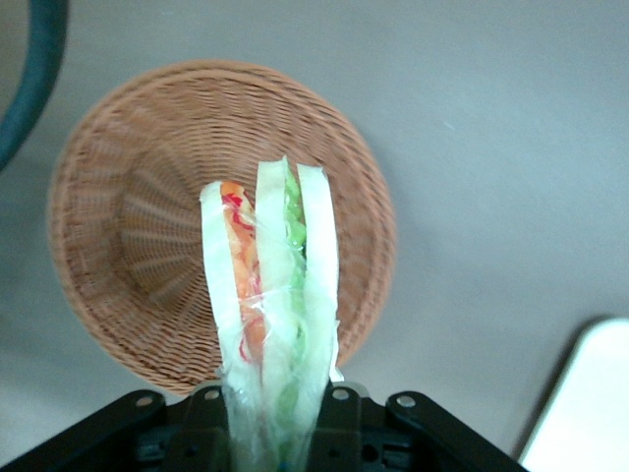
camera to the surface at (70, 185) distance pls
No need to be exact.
Around 32 cm.
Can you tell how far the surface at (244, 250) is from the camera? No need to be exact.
The depth is 13 cm.
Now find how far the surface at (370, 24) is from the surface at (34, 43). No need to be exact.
Looks like 30 cm.
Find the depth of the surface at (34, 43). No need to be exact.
34 cm from the camera.
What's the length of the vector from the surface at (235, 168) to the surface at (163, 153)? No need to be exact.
Roughly 7 cm in a straight line.
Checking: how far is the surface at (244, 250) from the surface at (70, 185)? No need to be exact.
Just about 27 cm.
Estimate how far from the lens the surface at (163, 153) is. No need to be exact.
Depth: 35 cm.
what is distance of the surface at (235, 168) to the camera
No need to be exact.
Its depth is about 34 cm.
